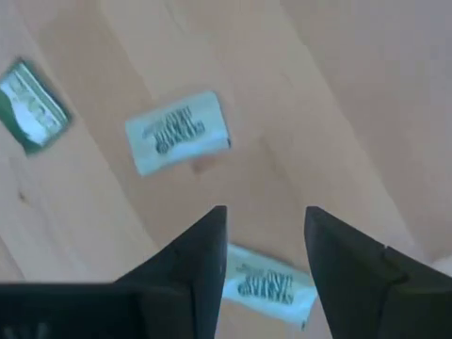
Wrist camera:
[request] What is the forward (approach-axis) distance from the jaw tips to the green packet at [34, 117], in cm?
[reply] Roughly 9.8 cm
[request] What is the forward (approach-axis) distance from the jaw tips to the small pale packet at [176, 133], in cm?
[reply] Roughly 8.4 cm
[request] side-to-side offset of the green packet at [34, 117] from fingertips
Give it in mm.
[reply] Left by 141 mm
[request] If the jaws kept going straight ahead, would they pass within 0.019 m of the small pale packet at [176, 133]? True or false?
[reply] False
